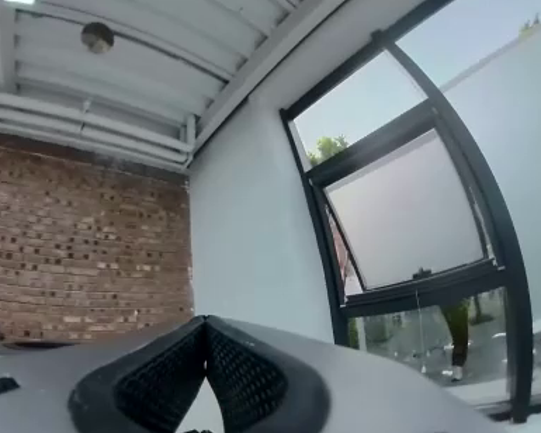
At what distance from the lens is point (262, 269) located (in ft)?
4.210

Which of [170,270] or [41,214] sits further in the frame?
[170,270]

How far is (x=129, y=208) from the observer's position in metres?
1.515

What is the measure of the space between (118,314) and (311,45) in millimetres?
2295

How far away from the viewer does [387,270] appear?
135.2cm

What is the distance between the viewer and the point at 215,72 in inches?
58.52

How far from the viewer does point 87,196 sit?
126.4cm

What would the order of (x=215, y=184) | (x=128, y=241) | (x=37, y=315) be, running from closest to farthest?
1. (x=37, y=315)
2. (x=128, y=241)
3. (x=215, y=184)

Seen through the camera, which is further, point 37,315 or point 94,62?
point 94,62

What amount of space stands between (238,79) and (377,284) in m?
1.796

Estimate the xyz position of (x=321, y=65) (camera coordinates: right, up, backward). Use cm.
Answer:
(41.2, 105.4, -136.5)

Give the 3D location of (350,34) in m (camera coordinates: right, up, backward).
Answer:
(0.599, 1.162, -1.166)

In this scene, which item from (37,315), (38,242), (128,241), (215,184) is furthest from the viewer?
(215,184)

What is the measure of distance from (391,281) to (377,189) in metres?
0.589

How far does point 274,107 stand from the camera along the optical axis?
1.652 m

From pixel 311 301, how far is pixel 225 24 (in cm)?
182.9

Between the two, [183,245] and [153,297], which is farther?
[183,245]

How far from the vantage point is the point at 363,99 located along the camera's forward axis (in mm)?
1321

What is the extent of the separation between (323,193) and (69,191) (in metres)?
1.905

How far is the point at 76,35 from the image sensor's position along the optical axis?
2.538 feet

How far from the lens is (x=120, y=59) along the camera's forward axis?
3.569 ft

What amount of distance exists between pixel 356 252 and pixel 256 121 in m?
1.151

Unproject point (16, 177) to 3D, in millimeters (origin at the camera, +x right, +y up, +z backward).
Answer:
(-1830, 293, -835)
